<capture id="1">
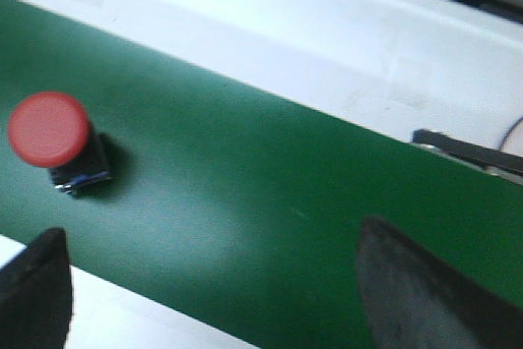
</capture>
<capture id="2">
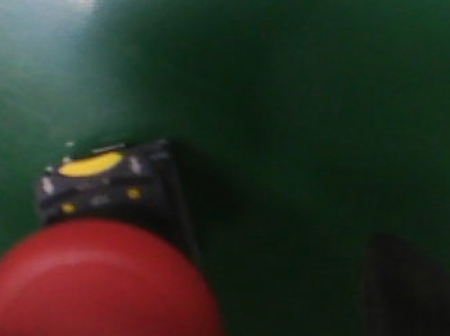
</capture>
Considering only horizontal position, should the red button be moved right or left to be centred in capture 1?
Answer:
right
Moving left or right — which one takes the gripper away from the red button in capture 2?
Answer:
right
